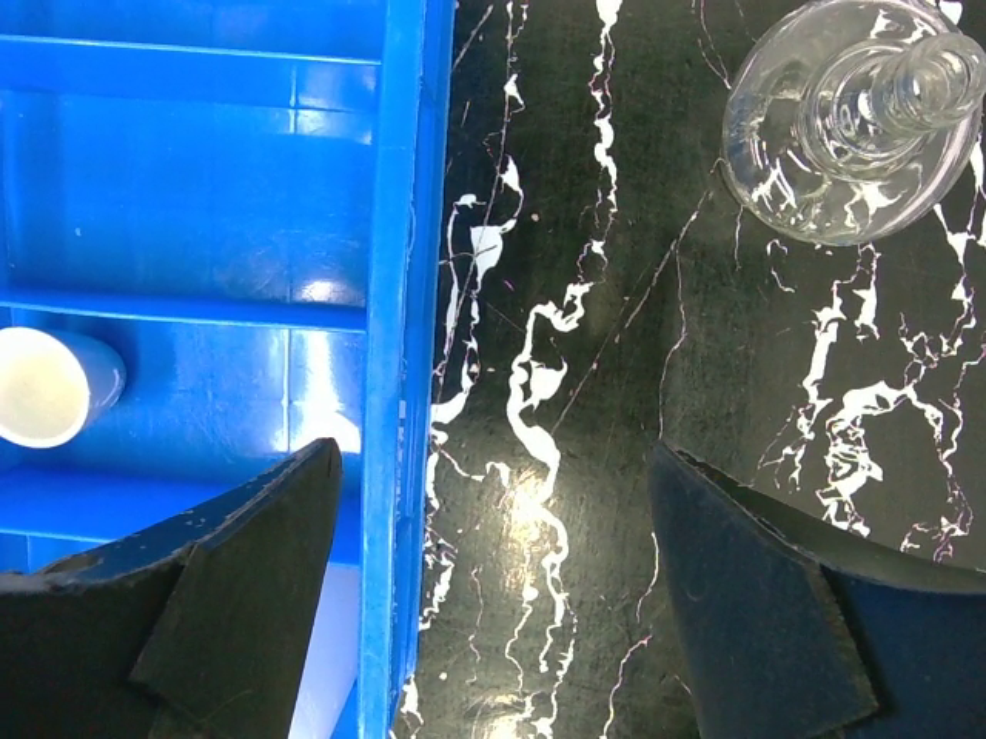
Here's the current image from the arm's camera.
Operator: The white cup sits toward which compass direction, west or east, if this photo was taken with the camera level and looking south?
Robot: East
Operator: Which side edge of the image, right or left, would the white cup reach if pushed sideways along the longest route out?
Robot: Right
